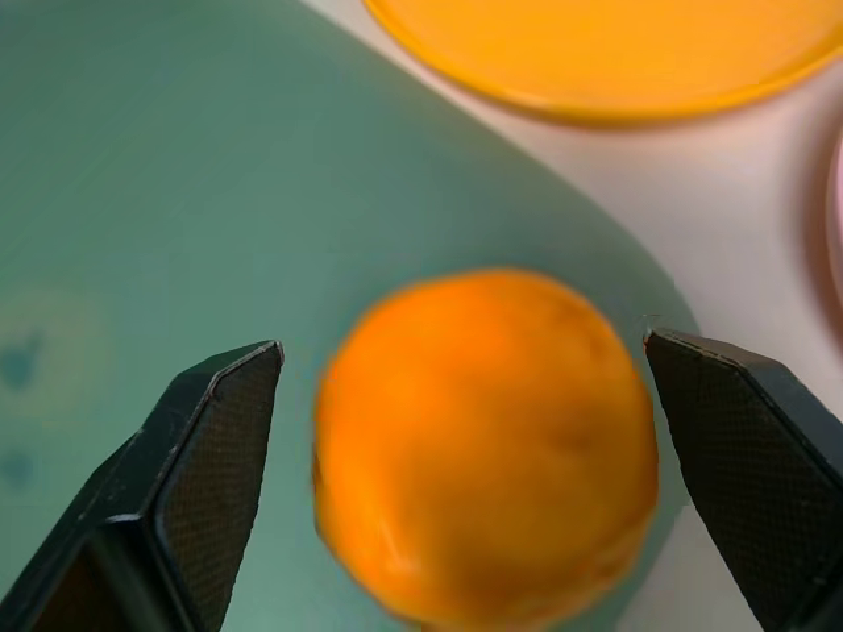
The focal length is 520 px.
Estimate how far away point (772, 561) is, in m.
0.066
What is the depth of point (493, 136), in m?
0.183
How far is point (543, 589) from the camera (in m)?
0.075
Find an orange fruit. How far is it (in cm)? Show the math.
Position in the image: (488, 457)
Edge pixels: (315, 449), (656, 449)
Apparent size = 656 - 315 = 341 px
Actual size: about 5.6 cm
Depth = focal length * actual size / apparent size = 520 * 5.6 / 341 = 8.5 cm
